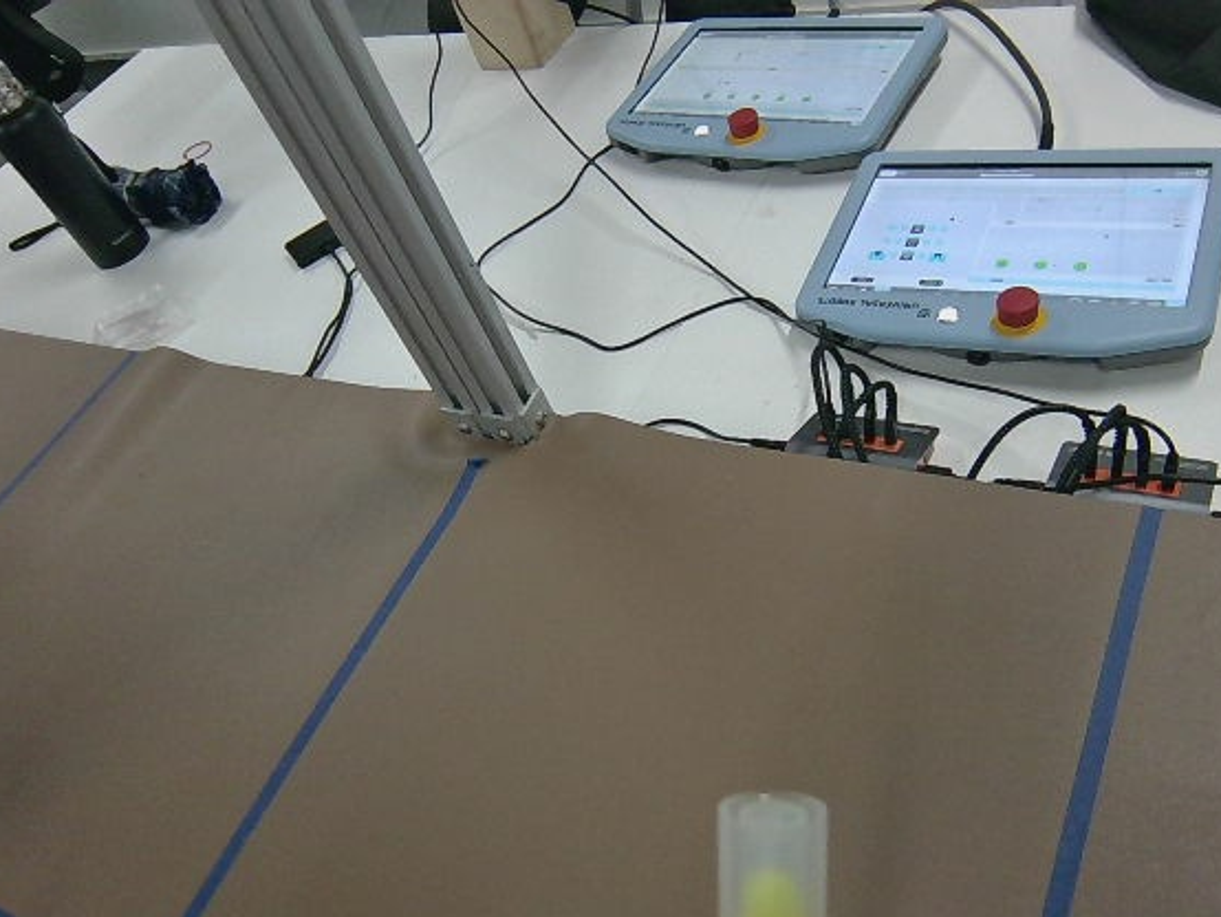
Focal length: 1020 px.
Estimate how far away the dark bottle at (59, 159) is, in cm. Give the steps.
True size ≈ 6.9 cm
Edge pixels: (29, 184), (79, 143)
Size in the image = √((79 - 29)² + (184 - 143)²) = 65 px
Depth = focal length × true size / size in the image = 1020 × 6.9 / 65 = 108.3 cm
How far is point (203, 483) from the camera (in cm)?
73.1
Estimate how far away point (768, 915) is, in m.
0.15
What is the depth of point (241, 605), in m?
0.65
